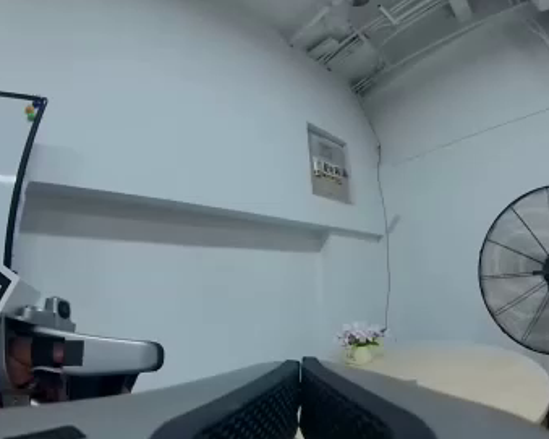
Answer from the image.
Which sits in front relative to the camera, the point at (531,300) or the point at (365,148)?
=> The point at (531,300)
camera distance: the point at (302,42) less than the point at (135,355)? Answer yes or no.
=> No
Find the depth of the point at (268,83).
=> 5.1 ft
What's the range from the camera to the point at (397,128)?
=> 6.9 ft
